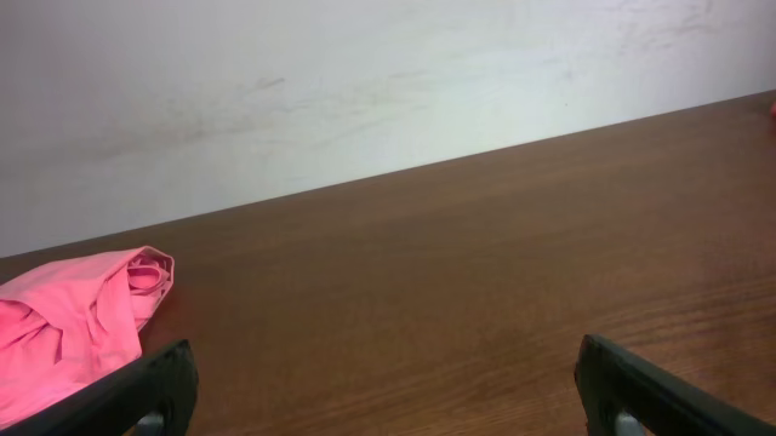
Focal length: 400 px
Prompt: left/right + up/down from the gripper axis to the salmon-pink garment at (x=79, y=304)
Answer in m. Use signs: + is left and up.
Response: (+0.282, -0.154)

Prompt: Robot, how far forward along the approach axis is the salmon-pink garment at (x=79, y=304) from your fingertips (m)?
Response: 0.213

